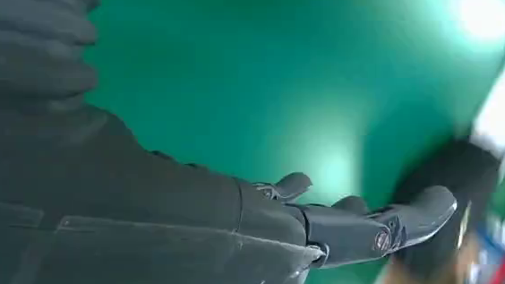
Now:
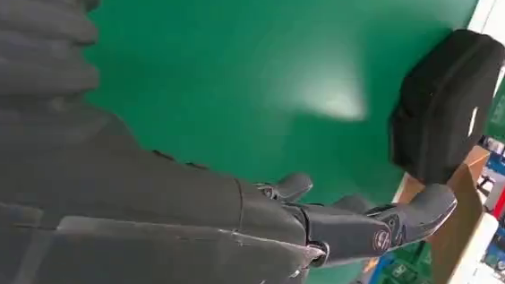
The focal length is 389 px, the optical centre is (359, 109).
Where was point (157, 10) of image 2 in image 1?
[168, 118]
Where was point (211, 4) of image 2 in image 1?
[220, 112]
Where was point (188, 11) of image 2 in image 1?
[197, 118]
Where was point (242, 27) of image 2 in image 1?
[245, 129]
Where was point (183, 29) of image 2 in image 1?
[189, 133]
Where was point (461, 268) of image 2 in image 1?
out of view
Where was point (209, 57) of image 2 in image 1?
[210, 156]
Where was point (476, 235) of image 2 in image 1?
out of view
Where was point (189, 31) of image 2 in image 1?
[195, 135]
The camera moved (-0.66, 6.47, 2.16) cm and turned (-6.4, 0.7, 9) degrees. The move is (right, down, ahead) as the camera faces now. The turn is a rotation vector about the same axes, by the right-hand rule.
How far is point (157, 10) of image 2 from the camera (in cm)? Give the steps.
Same point in image 1: (168, 118)
Lens distortion: small
With the camera's turn undone = (168, 118) rotated by (6.4, -0.7, -9) degrees = (163, 105)
Parallax in y = 105 - 10 = 95 px
Pixels from centre = 105 - 109 = -4 px
Depth = (focal length · move down - pixels from centre · move ahead) / parallax = (389 · 6.47 - (-4) · 2.16) / 95 = (2516.83 - (-8.64)) / 95 = 2525.47 / 95 = 26.6 cm
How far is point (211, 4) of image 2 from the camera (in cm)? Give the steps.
Same point in image 1: (220, 112)
Lens distortion: small
With the camera's turn undone = (220, 112) rotated by (6.4, -0.7, -9) degrees = (213, 91)
Parallax in y = 91 - 4 = 87 px
Pixels from centre = 91 - 109 = -18 px
Depth = (focal length · move down - pixels from centre · move ahead) / parallax = (389 · 6.47 - (-18) · 2.16) / 87 = (2516.83 - (-38.88)) / 87 = 2555.71 / 87 = 29.4 cm
